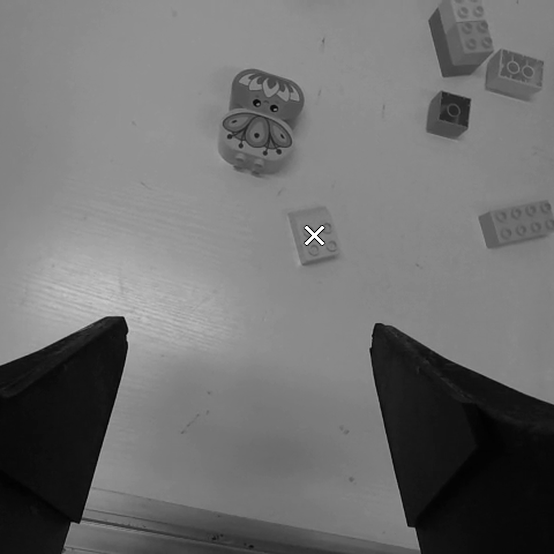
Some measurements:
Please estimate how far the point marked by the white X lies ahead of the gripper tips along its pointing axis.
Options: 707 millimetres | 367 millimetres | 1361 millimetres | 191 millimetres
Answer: 191 millimetres
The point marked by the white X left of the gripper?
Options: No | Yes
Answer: No
